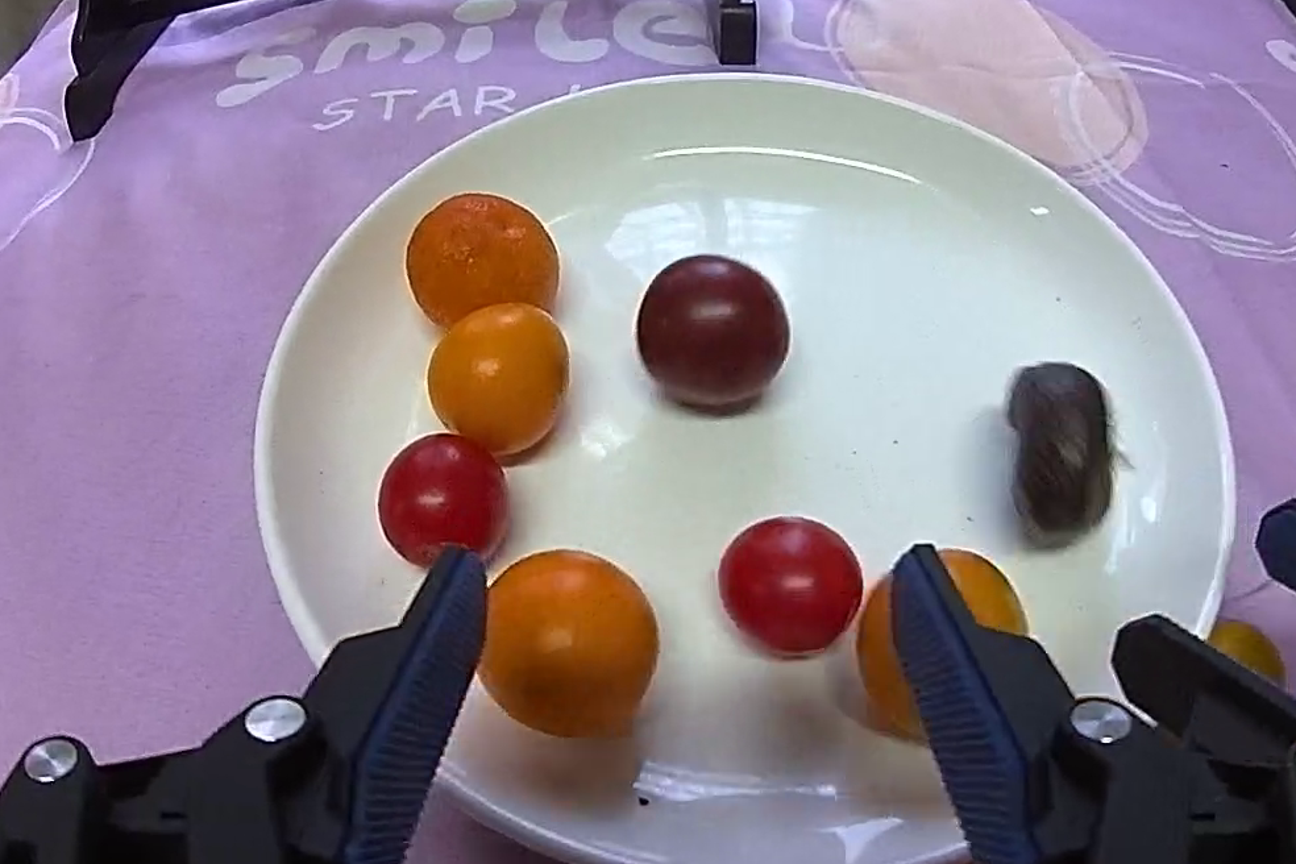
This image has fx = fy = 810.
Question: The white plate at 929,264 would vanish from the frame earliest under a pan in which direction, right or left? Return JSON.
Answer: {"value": "left"}

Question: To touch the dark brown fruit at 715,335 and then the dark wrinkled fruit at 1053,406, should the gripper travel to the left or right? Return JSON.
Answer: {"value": "right"}

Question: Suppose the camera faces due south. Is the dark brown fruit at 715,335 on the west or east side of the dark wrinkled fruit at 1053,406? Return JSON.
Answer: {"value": "east"}

